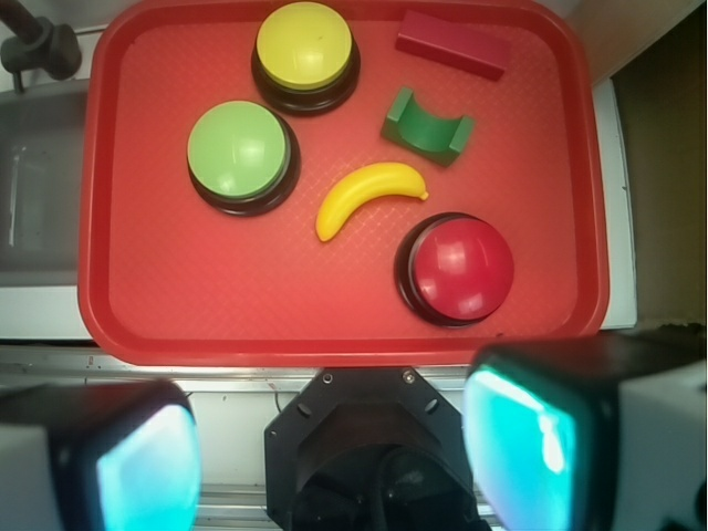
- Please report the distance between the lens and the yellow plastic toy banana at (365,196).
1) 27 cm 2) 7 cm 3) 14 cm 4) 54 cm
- 1)
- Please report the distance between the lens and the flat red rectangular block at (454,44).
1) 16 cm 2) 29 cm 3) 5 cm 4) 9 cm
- 2)
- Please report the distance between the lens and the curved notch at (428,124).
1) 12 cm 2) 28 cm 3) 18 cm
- 2)
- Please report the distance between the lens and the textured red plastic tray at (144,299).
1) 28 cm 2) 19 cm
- 1)
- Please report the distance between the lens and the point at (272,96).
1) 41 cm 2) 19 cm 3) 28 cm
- 3)
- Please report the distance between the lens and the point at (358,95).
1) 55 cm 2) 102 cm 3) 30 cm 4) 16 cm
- 3)
